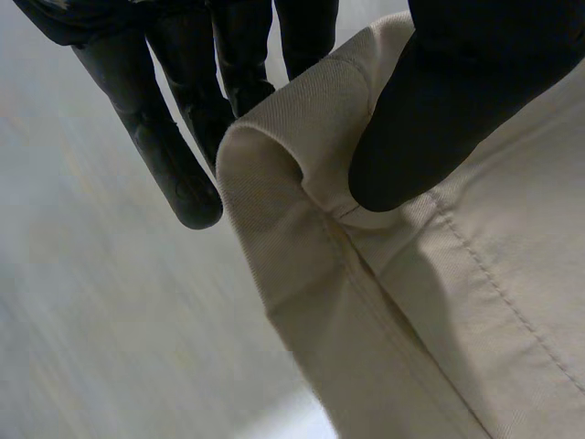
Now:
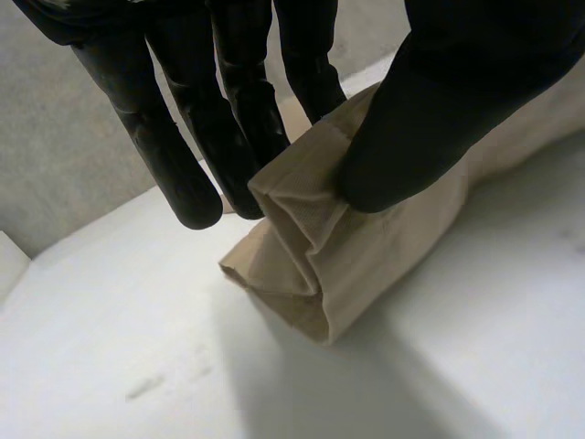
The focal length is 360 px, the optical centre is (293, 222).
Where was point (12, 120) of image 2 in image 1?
[84, 369]
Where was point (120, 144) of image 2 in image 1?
[206, 389]
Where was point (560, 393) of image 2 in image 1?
out of view
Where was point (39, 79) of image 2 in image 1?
[126, 317]
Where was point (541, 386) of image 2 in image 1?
out of view
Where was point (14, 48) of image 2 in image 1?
[107, 285]
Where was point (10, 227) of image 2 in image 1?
out of view
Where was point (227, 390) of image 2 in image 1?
out of view
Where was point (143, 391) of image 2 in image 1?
out of view
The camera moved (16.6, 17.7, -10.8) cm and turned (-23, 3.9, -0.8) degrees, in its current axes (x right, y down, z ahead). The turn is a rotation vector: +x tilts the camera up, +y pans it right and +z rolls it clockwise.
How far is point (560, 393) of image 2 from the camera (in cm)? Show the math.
Match in image 1: out of view, so can't triangulate
Depth by eye ~ 14.2 cm
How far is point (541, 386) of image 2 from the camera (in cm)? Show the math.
Match in image 1: out of view, so can't triangulate
Depth by eye ~ 14.7 cm
